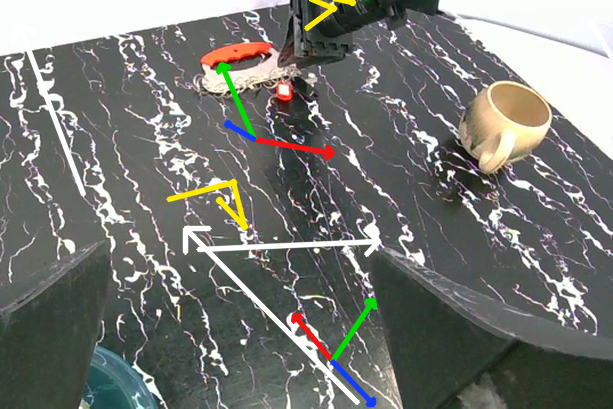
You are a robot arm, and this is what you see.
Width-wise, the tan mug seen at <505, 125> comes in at 11.7 cm.
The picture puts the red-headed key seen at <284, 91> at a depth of 64.3 cm.
